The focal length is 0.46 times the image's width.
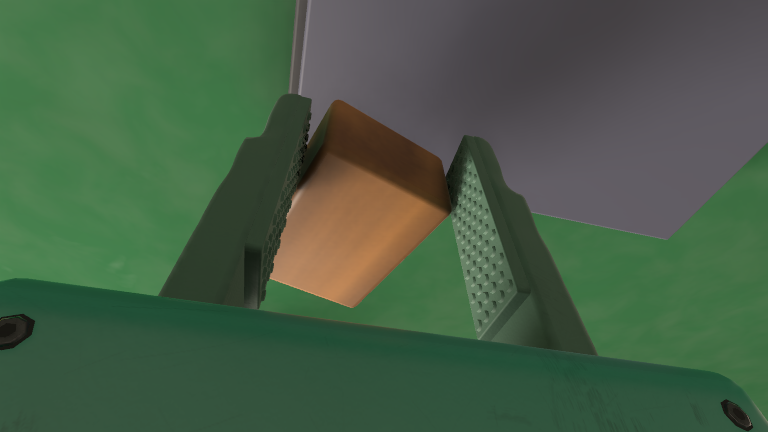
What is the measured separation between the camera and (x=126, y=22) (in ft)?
0.69

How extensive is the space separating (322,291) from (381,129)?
0.232 ft

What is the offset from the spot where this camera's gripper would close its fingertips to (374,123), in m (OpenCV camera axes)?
(-0.003, -0.001, -0.008)

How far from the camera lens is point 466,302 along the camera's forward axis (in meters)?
0.39

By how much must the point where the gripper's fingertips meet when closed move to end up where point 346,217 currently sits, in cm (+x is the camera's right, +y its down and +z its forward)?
(-1.3, 3.3, -1.6)

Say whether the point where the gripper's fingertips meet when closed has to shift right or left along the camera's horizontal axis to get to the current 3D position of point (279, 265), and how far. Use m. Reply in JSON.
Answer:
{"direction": "left", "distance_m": 0.040}

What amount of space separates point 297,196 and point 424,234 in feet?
0.15

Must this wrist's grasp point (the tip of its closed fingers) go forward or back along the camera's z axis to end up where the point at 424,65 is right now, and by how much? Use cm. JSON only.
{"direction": "forward", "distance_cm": 2.8}

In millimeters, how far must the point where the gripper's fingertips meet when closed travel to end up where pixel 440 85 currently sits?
53

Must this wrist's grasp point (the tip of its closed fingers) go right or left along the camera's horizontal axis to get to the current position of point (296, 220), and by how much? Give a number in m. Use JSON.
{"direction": "left", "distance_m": 0.030}

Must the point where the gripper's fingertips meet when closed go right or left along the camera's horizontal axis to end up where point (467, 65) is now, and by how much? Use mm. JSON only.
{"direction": "right", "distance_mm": 39}

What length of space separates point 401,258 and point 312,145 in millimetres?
53

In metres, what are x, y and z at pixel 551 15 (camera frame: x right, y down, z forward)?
(0.071, -0.086, 0.158)

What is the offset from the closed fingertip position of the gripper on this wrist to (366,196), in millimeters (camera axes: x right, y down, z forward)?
(-5, 26, -22)

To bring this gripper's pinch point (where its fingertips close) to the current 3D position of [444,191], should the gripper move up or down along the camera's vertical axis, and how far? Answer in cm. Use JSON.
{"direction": "down", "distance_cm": 2.4}

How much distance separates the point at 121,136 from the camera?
258 mm

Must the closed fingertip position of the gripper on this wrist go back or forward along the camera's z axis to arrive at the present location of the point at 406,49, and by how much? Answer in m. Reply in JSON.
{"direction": "forward", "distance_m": 0.023}

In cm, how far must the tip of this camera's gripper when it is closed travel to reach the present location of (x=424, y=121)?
5.3

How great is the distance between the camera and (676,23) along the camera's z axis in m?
0.16

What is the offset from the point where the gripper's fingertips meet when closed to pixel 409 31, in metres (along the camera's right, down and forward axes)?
(0.011, -0.048, 0.019)
